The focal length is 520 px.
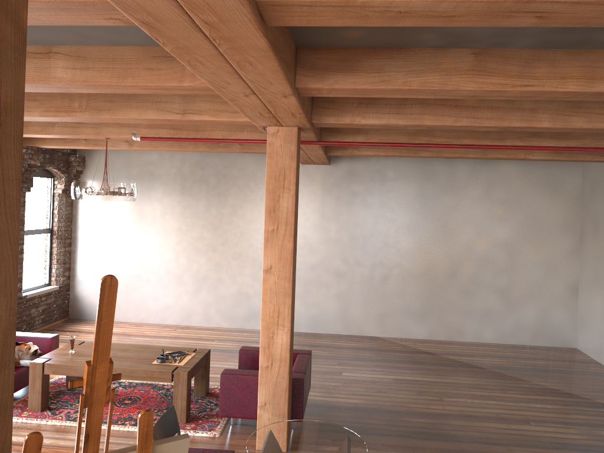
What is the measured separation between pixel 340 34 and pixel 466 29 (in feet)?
2.39

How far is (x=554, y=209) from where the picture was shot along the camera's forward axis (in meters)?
9.20

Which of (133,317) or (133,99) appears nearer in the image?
(133,99)

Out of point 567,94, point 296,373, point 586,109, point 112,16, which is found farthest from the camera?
point 296,373

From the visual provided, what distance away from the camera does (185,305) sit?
9807 mm

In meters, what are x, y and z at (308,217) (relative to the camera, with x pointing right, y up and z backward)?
(0.11, -0.28, -9.60)

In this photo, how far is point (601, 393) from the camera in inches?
270

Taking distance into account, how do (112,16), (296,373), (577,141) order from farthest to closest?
(577,141) > (296,373) > (112,16)

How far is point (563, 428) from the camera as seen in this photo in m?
5.71

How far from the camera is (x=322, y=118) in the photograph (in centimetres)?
491

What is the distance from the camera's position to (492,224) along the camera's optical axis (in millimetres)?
9301

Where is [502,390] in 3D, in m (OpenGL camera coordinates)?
(2.63, -2.47, -6.87)

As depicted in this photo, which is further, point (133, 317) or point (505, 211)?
point (133, 317)

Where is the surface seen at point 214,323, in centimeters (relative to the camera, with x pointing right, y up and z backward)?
(-162, -226, -976)

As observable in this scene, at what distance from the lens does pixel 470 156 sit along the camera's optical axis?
7.64 meters

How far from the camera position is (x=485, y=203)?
30.5ft

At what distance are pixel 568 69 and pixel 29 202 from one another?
859 cm

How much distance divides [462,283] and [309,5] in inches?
321

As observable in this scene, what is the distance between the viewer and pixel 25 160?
829cm

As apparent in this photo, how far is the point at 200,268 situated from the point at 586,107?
708 cm

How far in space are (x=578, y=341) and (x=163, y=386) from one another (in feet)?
23.1

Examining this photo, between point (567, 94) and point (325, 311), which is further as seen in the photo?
point (325, 311)

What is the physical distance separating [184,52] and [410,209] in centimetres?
737
